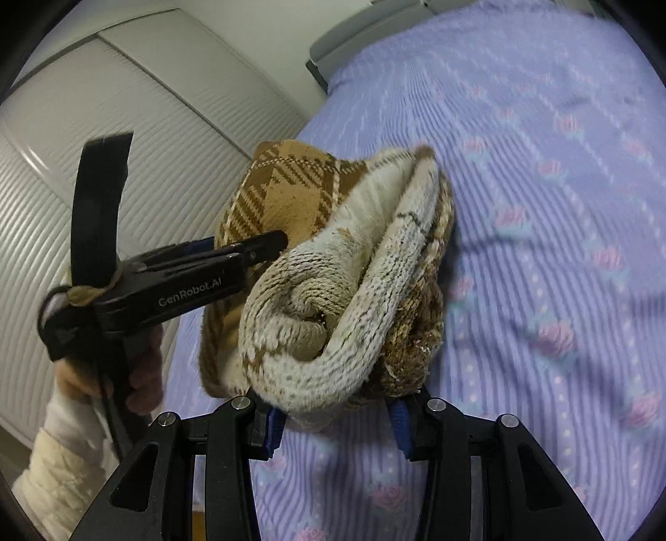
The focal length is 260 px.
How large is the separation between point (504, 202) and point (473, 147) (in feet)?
0.246

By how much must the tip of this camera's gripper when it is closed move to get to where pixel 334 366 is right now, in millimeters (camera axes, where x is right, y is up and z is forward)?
(-1, 13, -57)

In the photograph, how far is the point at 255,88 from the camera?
1.466 meters

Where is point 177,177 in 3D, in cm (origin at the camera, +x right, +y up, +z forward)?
(-77.1, 52.9, 99.9)

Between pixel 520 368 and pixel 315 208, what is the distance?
151mm

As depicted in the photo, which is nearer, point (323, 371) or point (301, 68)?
point (323, 371)

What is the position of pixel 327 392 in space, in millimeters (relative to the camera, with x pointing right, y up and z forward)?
(-2, -30, 69)

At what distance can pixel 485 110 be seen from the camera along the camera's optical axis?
0.181 metres

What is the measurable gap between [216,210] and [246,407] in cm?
129.7

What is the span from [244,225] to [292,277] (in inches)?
3.77

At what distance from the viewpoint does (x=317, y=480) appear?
130 mm

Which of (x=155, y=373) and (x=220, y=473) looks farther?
(x=155, y=373)

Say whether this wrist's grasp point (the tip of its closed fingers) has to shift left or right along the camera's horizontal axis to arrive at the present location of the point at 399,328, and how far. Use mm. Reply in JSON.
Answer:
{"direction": "right", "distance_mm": 22}

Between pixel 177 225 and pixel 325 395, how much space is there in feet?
3.950

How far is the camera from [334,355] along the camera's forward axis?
0.074 metres

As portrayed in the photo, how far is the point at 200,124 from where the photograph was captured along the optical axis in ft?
3.629

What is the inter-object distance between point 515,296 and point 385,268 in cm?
7.5

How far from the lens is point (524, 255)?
0.363ft

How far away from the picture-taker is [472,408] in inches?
3.89

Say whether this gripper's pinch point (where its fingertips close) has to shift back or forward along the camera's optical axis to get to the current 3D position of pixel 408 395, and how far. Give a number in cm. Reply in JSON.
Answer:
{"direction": "back", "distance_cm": 4.4}

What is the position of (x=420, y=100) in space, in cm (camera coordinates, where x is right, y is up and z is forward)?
(12.6, 27.2, 28.8)

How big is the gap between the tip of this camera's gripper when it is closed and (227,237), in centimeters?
10.9

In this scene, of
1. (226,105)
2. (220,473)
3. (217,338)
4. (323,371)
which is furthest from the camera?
(226,105)

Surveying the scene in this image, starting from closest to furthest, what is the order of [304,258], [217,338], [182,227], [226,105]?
[304,258], [217,338], [182,227], [226,105]

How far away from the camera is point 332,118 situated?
1.921 feet

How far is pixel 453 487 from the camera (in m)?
0.043

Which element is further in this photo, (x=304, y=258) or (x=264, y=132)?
(x=264, y=132)
